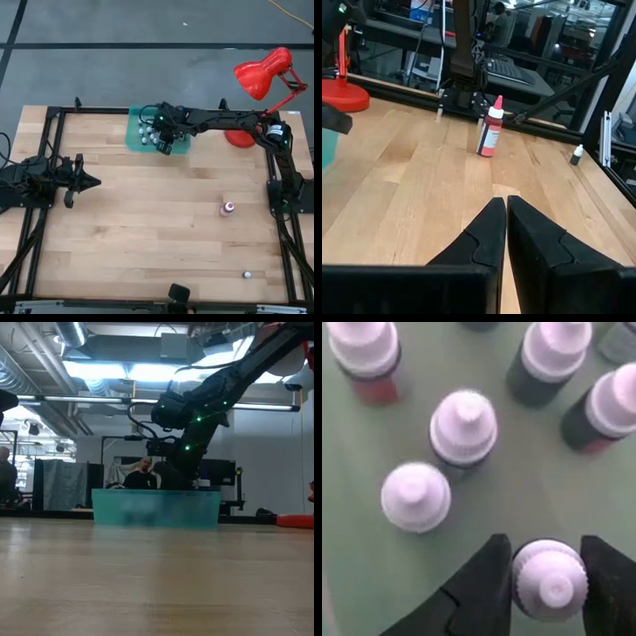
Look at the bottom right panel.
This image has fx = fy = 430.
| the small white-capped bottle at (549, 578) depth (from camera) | 84 millimetres |
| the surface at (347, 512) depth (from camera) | 135 millimetres |
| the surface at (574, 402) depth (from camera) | 148 millimetres |
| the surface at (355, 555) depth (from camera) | 133 millimetres |
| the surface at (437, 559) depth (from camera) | 135 millimetres |
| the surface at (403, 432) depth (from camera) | 141 millimetres |
